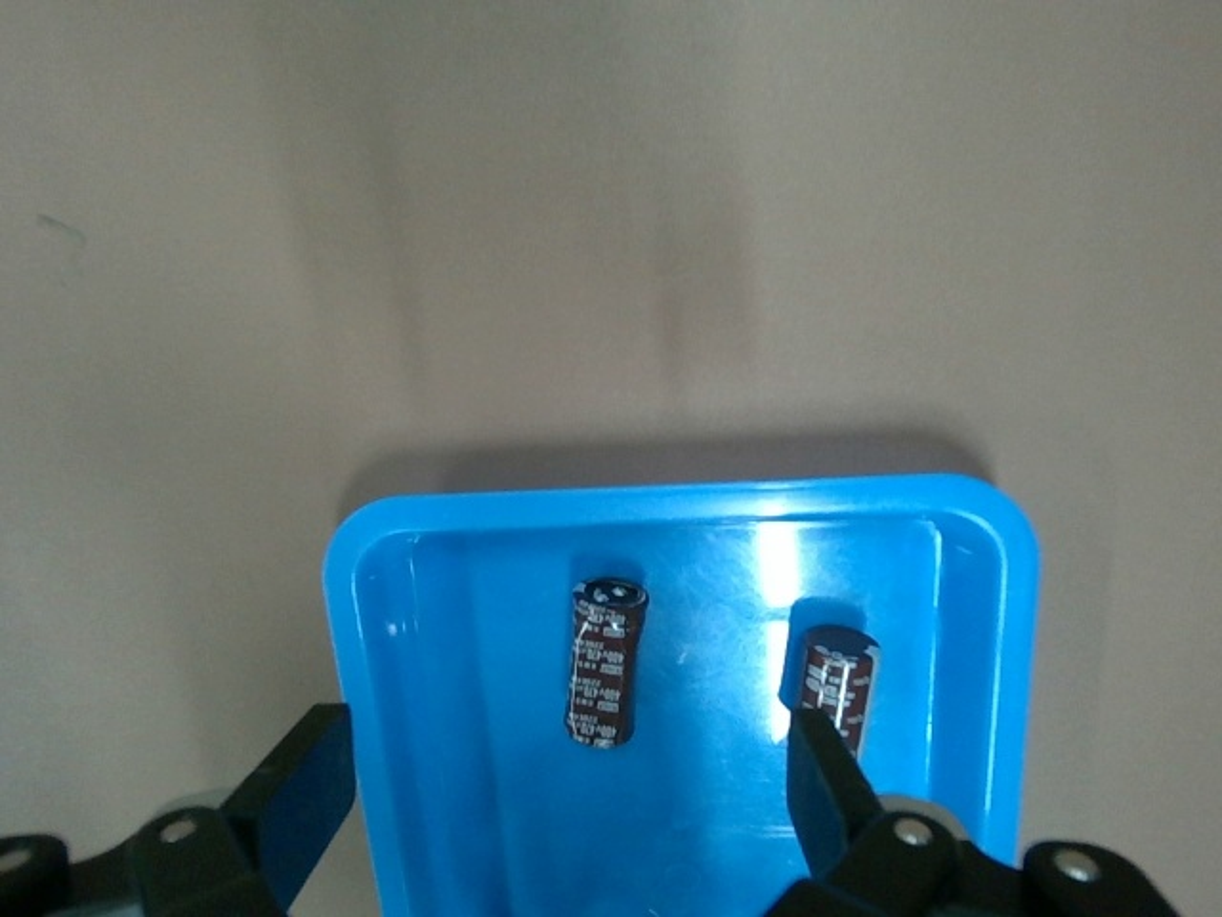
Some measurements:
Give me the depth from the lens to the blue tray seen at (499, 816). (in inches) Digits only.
13.2
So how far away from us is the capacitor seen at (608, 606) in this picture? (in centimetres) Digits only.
27.6
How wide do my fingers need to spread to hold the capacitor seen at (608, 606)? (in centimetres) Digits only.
2.4
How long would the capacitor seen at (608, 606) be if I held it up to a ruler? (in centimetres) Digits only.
6.6
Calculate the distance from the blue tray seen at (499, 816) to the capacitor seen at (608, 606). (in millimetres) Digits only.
133
